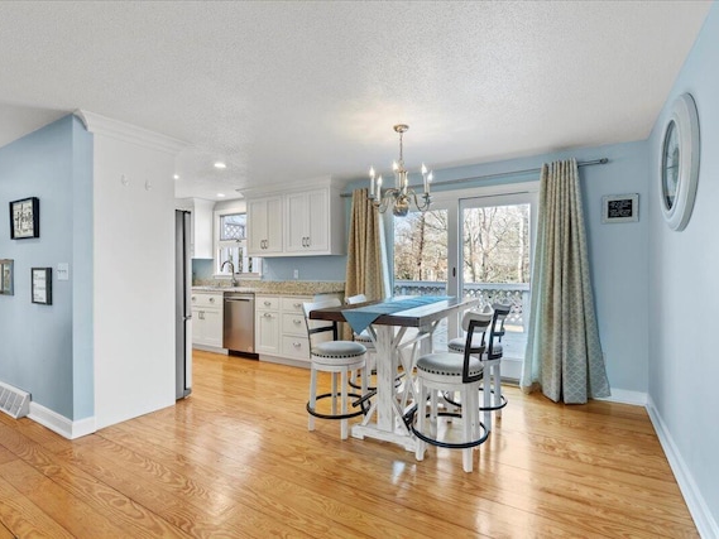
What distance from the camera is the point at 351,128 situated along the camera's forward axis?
127 inches

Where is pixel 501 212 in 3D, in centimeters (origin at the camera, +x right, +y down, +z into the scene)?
(154, -62, 431)

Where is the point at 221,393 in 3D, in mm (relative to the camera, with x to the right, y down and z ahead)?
(-1353, 1221, 4038)

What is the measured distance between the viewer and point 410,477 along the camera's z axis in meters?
2.33

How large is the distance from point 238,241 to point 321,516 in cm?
528

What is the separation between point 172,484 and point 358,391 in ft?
6.28

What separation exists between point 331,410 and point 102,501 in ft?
5.49

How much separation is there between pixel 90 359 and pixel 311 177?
3034mm

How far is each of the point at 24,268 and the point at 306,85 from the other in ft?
9.56

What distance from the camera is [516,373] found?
4174mm

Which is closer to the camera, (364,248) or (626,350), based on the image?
(626,350)

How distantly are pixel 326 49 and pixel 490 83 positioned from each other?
1.03 metres

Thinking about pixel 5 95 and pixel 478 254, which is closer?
pixel 5 95

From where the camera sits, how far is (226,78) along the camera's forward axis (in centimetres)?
243

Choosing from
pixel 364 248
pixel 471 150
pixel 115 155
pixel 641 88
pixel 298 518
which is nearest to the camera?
pixel 298 518

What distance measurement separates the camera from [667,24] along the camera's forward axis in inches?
71.6

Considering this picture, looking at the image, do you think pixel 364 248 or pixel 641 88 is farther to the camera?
pixel 364 248

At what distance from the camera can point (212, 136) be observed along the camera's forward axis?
11.5 ft

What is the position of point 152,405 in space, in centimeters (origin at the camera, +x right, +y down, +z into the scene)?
(-175, 116, 349)

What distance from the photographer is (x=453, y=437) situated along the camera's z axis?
280 centimetres

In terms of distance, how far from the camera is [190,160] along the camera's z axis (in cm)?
432

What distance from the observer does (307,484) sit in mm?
2292

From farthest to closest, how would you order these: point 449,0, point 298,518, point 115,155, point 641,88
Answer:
point 115,155
point 641,88
point 298,518
point 449,0
